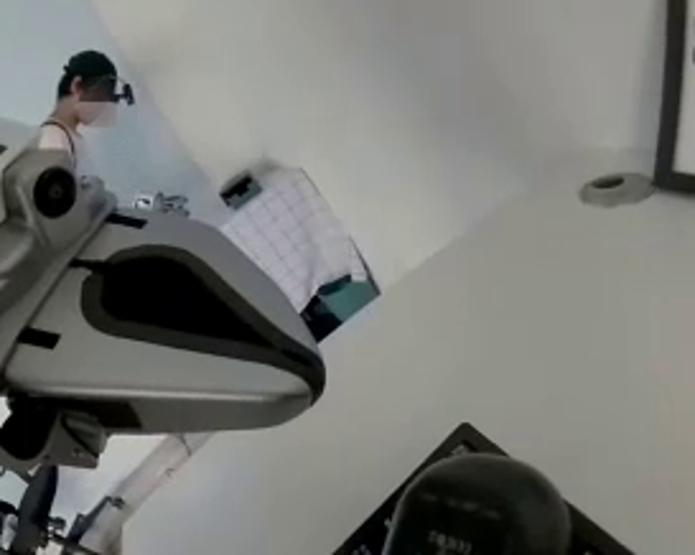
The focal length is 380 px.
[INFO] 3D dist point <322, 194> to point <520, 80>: 115 centimeters
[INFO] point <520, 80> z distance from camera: 43 centimeters
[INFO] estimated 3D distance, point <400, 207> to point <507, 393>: 84 centimeters
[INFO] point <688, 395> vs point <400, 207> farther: point <400, 207>
